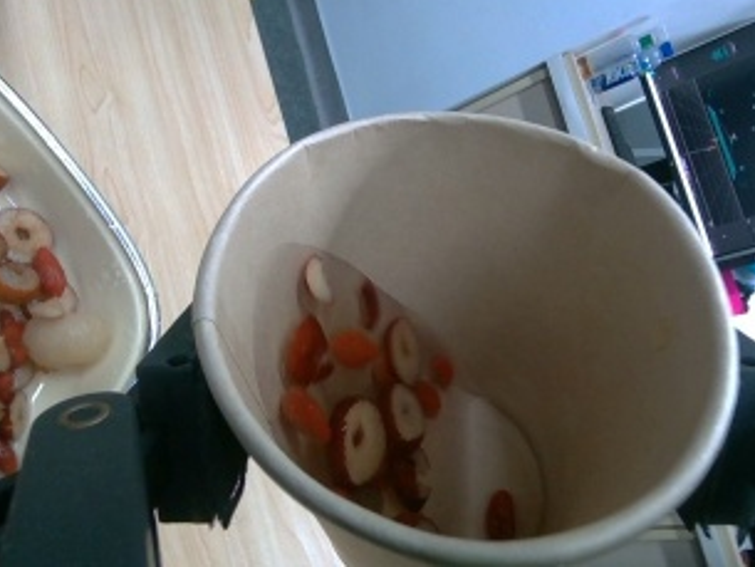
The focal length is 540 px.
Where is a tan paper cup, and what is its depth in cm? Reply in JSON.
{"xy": [513, 233], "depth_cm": 11.9}
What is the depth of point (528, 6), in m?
1.37
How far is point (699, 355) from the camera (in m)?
0.07
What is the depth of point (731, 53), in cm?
155.6
